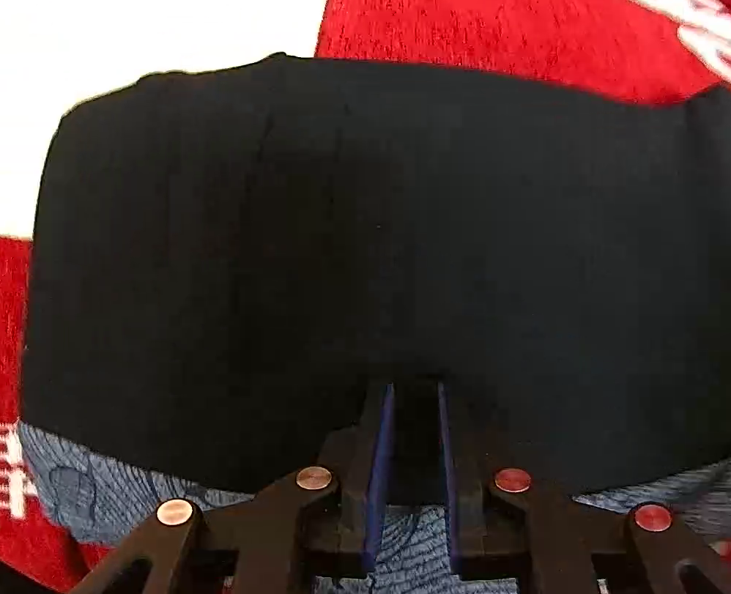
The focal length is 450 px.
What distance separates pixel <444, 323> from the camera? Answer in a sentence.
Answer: The depth is 12.9 centimetres.
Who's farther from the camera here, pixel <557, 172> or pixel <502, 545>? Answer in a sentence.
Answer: That would be pixel <557, 172>.
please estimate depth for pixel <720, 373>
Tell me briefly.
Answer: Close to 12.8 centimetres.
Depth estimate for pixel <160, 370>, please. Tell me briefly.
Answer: Around 12.6 centimetres.
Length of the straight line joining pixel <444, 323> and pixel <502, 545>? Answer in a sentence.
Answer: That's roughly 7.2 centimetres.
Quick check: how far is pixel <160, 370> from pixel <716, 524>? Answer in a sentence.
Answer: The distance is about 20.1 centimetres.
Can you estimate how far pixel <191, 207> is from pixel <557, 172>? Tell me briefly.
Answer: approx 12.3 centimetres
